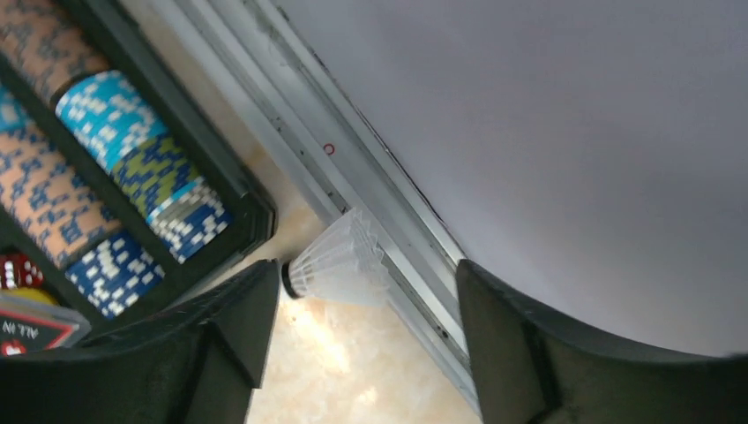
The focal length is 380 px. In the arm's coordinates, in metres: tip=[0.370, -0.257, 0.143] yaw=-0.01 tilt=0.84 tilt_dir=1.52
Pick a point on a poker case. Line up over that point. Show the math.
Poker case: pixel (117, 40)
Where the gripper would land: (360, 245)
Error right in the picture ≈ -0.130 m
Error up in the picture ≈ 0.111 m
Picture right, in the arm's axes = (cos(yaw), sin(yaw)) = (cos(-0.01), sin(-0.01)) = (1.000, -0.010)
Picture up, in the arm's axes = (-sin(yaw), cos(yaw)) = (0.010, 1.000)
Move = error right · picture right + error up · picture up = -0.130 · (1.000, -0.010) + 0.111 · (0.010, 1.000) = (-0.129, 0.112) m
Target = tip + move = (0.370, -0.257) + (-0.129, 0.112) = (0.241, -0.145) m
Length of the move = √((-0.129)² + 0.112²) = 0.171 m
Lined up already (within 0.02 m)? 0.171 ≥ 0.02, so no
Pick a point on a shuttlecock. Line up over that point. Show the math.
Shuttlecock: pixel (339, 273)
Where the gripper would land: (360, 245)
Error right in the picture ≈ -0.013 m
Error up in the picture ≈ -0.016 m
Picture right, in the arm's axes = (cos(yaw), sin(yaw)) = (cos(-0.01), sin(-0.01)) = (1.000, -0.010)
Picture up, in the arm's axes = (-sin(yaw), cos(yaw)) = (0.010, 1.000)
Move = error right · picture right + error up · picture up = -0.013 · (1.000, -0.010) + (-0.016) · (0.010, 1.000) = (-0.013, -0.016) m
Target = tip + move = (0.370, -0.257) + (-0.013, -0.016) = (0.357, -0.273) m
Length of the move = √((-0.013)² + (-0.016)²) = 0.021 m
Lined up already (within 0.02 m)? 0.021 ≥ 0.02, so no
